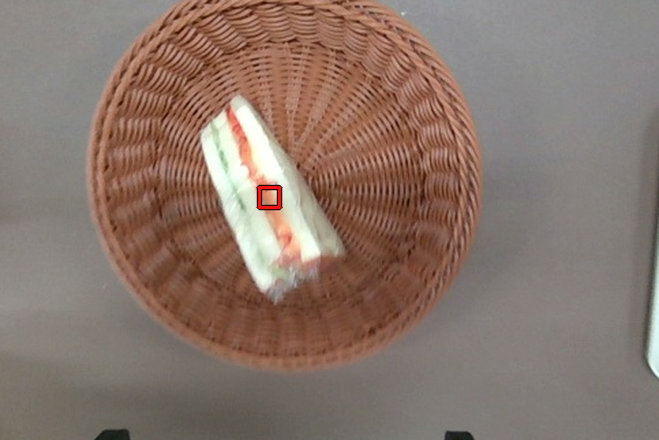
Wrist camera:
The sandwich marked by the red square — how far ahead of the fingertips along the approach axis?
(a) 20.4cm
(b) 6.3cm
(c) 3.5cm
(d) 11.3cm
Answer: a
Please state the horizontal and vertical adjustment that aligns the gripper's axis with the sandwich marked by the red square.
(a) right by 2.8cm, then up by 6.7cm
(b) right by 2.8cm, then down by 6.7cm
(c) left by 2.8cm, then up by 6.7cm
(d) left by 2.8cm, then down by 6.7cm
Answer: c
